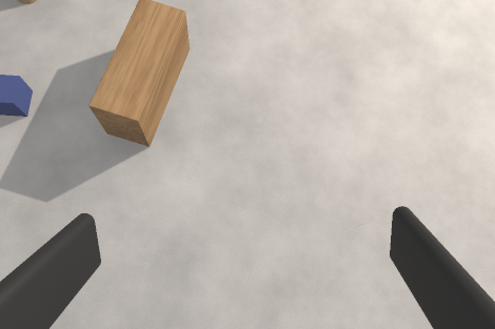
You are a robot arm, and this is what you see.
Input: Tell me the sideways distance I'd have to cover to line up with the block seen at [6, 95].
(A) right: 0.183m (B) left: 0.183m
Output: B
Input: which direction should the robot hand go, and how much, to face the block seen at [142, 73] straight on
(A) right: 0.080m, then up: 0.051m (B) left: 0.080m, then up: 0.051m (C) right: 0.080m, then down: 0.051m (D) left: 0.080m, then down: 0.051m
Output: B
Input: Operator check: the spot at pixel [298, 181] left or right of TCP?
(A) right (B) left
Output: A
Input: fingertips—the spot at pixel [377, 291] distance?
(A) 0.199m (B) 0.091m (C) 0.134m (D) 0.061m
Output: A
Input: Question for the scene: gripper goes 0.09m ahead in its facing direction — is the block seen at [142, 73] still beyond it?
(A) Yes (B) No
Output: A
Input: Tell me the distance from the camera to the block seen at [6, 95].
(A) 0.457m (B) 0.302m
Output: B
Input: Work out how far the spot at pixel [298, 181] is from the camera's viewpoint.
(A) 0.611m (B) 0.180m (C) 0.098m (D) 0.332m
Output: D
